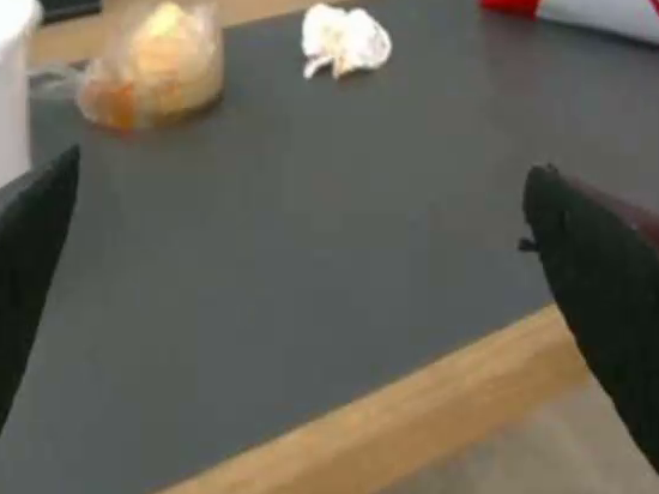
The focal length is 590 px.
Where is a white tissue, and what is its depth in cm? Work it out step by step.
Location: (349, 42)
Edges: (302, 41), (391, 41)
Size in the image = 391 - 302 = 89 px
Actual size ≈ 7.0 cm
Depth = focal length * actual size / size in the image = 590 * 7.0 / 89 = 46.4 cm
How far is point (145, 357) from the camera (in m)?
0.233
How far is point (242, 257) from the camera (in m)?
0.279
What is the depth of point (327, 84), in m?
0.433
